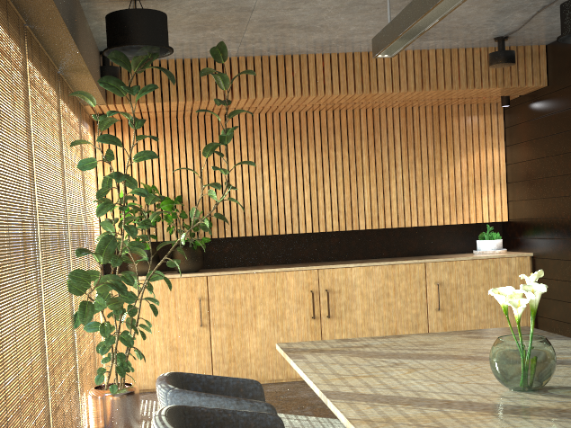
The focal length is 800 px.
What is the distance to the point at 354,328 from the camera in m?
8.91

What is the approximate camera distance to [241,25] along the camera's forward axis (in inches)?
276

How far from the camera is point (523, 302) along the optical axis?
145 inches

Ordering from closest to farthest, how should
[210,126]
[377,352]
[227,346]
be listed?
[377,352]
[227,346]
[210,126]

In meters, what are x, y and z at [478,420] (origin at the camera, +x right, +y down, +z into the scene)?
(0.77, 0.83, 3.19)

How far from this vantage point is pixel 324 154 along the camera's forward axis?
9518mm

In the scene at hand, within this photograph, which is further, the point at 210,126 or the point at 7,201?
the point at 210,126

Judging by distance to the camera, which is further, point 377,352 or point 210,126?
point 210,126

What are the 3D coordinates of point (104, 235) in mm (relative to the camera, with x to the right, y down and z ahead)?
(-1448, 168, 6322)

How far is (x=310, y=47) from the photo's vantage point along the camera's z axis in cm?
805

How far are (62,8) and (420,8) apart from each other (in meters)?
2.13

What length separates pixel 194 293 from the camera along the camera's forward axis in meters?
8.66

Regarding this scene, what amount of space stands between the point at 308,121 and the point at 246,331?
2.59m

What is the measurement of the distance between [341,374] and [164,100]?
182 inches

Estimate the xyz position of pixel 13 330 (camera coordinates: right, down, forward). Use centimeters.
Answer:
(-137, 58, 392)

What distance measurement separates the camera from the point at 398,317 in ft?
29.5

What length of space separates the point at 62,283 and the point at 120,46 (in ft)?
5.77

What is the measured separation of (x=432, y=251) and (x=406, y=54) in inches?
102

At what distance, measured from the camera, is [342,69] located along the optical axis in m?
8.40

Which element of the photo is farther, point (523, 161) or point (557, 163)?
point (523, 161)

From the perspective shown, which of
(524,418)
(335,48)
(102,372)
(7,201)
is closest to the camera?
(524,418)

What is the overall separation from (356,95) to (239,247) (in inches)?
91.8

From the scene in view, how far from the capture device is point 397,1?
6.59 metres
